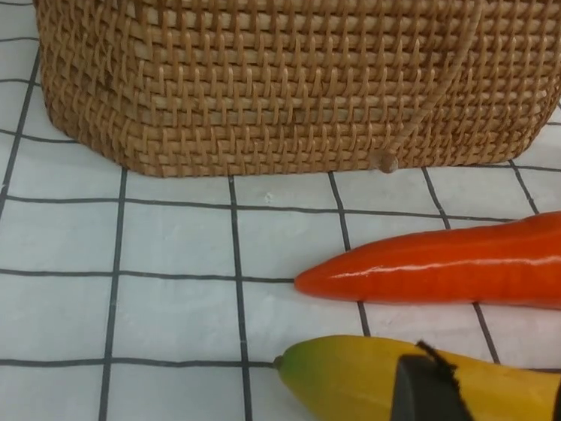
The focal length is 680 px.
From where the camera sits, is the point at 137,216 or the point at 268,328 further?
the point at 137,216

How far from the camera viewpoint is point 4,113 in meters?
0.316

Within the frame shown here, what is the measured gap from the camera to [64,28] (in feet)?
0.908

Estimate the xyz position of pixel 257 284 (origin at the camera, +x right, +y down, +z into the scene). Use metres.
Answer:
(-0.009, 0.029, 0.268)

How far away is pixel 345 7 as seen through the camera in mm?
264

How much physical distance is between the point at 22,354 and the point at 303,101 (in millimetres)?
150

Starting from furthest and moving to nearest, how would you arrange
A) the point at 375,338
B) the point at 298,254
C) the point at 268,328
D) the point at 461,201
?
the point at 461,201
the point at 298,254
the point at 268,328
the point at 375,338

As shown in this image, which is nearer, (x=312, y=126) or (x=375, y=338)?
(x=375, y=338)

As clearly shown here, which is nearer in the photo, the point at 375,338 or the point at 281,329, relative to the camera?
the point at 375,338

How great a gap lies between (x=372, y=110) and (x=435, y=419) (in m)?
0.223

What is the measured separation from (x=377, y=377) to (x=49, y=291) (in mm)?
123

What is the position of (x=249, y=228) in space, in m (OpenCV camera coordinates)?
(-0.013, 0.008, 0.289)

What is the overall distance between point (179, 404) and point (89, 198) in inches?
4.12

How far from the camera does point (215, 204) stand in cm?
29.7

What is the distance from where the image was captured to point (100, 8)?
257mm

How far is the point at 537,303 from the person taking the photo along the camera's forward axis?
275 mm

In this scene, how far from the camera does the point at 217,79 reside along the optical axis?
0.272m

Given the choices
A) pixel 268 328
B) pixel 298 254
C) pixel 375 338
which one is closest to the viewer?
pixel 375 338

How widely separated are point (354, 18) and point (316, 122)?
1.92 inches

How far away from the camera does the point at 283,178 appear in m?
0.316

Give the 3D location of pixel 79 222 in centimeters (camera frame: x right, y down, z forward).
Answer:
(-8.3, 0.5, 27.5)

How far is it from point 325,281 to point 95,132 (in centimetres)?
12.2

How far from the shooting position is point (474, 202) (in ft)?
1.070
